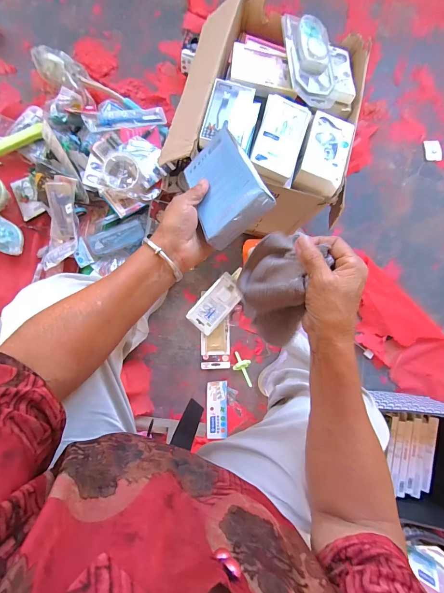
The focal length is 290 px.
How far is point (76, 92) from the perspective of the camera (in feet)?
2.380

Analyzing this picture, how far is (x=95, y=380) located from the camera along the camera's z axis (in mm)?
347

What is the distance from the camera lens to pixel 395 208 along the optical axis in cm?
86.4

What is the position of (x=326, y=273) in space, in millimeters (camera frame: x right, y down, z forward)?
(99, -22, 273)

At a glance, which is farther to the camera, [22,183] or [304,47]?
[22,183]

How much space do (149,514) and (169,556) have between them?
28 mm

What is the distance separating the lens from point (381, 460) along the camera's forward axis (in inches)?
11.43

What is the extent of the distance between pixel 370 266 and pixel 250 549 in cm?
78.5

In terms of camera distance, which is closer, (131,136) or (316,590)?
(316,590)

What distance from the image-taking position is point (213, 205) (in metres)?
0.345

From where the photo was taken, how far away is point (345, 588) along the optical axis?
222mm

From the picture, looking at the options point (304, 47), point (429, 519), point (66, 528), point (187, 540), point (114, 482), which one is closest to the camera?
point (66, 528)

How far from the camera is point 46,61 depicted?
28.42 inches

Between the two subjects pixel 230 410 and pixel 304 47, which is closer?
pixel 304 47

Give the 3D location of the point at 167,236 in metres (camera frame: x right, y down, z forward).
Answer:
(-0.060, -0.066, 0.318)

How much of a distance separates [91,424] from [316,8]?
123.8 cm

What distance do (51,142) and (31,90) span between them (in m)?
0.224

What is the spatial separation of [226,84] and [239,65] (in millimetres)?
62

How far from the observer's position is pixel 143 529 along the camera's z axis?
18.1 centimetres

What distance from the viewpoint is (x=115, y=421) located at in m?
0.367

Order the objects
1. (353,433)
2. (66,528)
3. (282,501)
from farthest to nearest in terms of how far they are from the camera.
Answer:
(282,501) → (353,433) → (66,528)

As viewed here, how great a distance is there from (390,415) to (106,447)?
75.2 centimetres

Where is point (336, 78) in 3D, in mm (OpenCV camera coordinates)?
(226, -431, 571)
